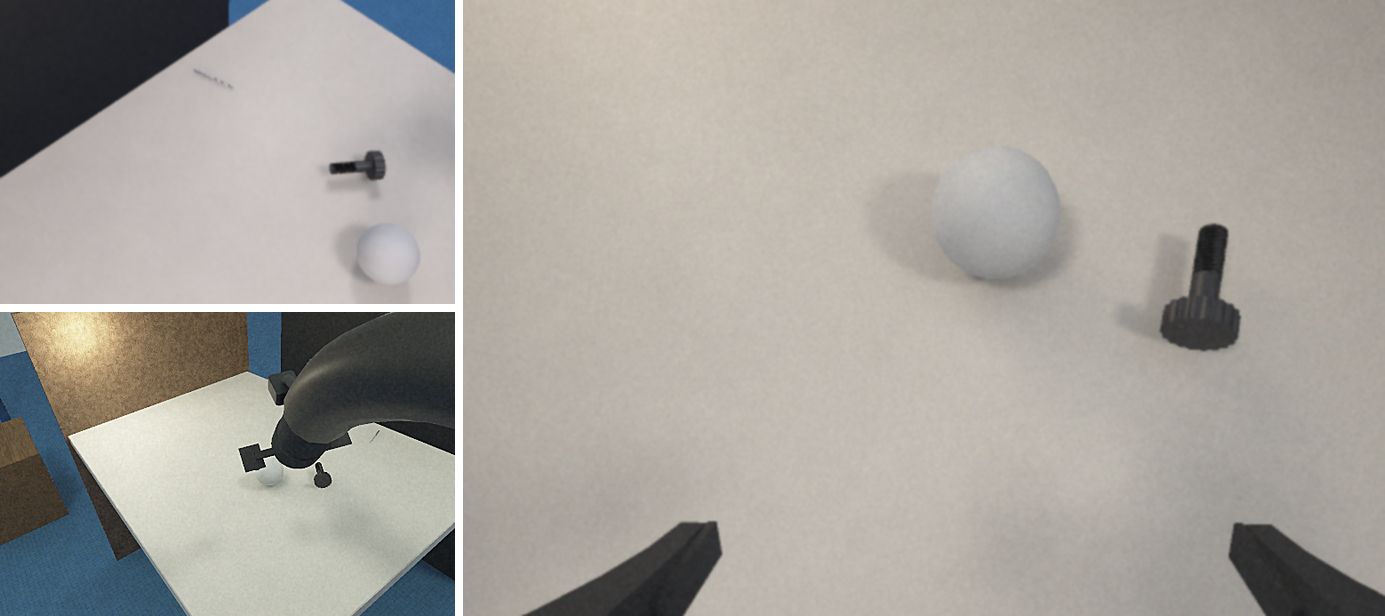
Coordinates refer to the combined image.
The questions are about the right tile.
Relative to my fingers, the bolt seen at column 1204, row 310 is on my right.
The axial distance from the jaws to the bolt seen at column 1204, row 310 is 0.20 meters.
